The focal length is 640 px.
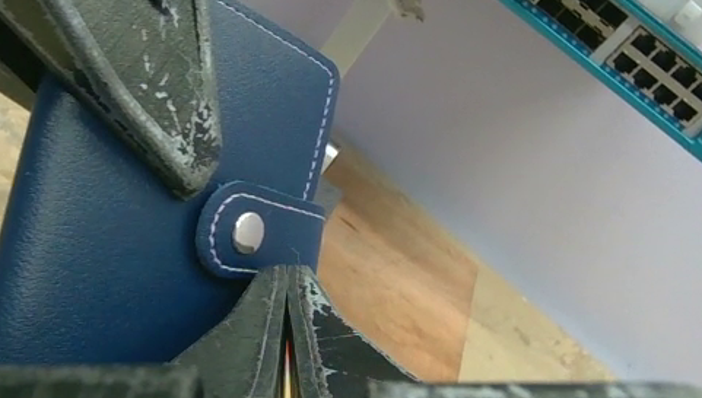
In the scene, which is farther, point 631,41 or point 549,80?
point 549,80

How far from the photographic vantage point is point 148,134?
115mm

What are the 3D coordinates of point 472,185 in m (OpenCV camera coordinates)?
(0.137, -0.016, 0.743)

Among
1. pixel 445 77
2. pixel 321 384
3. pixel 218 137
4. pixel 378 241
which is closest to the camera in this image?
pixel 321 384

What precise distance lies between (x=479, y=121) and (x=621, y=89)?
1.117 ft

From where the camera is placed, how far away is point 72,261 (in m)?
0.11

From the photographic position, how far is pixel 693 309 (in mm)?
728

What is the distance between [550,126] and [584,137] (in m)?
0.04

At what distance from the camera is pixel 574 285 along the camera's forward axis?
757 mm

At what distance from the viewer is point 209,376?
79 millimetres

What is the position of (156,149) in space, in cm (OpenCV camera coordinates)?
(-3.7, -0.9, 11.7)

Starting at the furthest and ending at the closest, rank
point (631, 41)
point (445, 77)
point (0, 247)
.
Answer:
point (445, 77) > point (631, 41) > point (0, 247)

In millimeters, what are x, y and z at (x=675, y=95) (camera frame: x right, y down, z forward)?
(178, -58, 362)

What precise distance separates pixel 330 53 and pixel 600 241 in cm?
39.5

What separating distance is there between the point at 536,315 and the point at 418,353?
0.802 feet

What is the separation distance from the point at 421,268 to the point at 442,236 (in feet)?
0.27

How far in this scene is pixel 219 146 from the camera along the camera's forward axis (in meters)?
0.13

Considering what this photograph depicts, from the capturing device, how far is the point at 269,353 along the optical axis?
3.55 inches

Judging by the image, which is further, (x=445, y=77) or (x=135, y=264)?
(x=445, y=77)

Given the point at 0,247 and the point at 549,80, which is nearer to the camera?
the point at 0,247

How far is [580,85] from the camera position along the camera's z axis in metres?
0.66

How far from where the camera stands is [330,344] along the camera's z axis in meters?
0.09

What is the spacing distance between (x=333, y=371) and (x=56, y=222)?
6.0 cm
